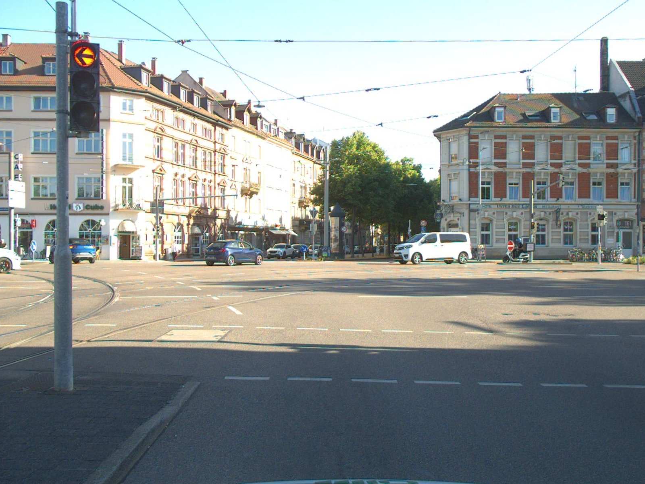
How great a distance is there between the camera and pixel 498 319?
12425mm

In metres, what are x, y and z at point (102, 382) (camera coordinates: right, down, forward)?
(-2.23, 1.35, 6.64)

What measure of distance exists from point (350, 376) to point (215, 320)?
4.89 meters

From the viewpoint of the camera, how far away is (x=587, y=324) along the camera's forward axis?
11949 millimetres

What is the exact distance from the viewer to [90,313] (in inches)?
493

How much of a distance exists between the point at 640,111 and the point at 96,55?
6098 cm

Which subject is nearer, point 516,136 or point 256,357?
point 256,357

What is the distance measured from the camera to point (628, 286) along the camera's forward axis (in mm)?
20373

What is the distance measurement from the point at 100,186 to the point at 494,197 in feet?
115

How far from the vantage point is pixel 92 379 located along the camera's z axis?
6706 mm

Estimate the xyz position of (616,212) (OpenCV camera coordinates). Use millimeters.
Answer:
(26184, -2529, 57650)

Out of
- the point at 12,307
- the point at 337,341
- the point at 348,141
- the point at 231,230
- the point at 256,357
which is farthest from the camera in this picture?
the point at 231,230

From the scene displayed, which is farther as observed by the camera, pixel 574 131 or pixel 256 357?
pixel 574 131

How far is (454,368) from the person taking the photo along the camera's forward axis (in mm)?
7780

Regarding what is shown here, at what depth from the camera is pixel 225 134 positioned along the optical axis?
75.8 metres

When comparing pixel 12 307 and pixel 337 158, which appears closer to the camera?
pixel 12 307

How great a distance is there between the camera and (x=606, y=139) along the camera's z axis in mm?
57776

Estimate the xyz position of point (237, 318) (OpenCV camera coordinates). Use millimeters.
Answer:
(-1543, 1315, 11830)

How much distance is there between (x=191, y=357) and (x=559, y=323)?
7.27 meters

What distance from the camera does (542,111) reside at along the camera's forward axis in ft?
195

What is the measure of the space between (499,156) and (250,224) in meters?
33.7

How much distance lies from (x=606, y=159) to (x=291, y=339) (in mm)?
55334

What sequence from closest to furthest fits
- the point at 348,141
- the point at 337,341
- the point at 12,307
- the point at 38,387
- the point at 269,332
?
the point at 38,387 < the point at 337,341 < the point at 269,332 < the point at 12,307 < the point at 348,141
